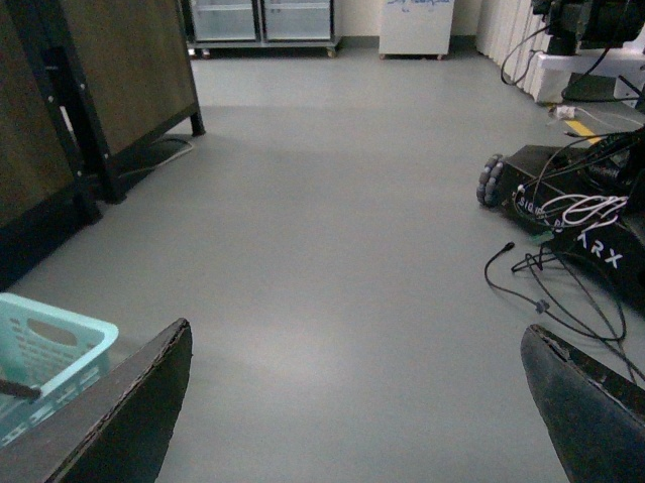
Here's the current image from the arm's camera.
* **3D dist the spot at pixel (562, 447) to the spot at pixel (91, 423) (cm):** 9.2
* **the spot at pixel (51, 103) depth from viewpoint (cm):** 101.1
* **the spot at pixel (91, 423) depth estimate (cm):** 6.5
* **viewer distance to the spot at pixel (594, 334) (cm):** 76.2
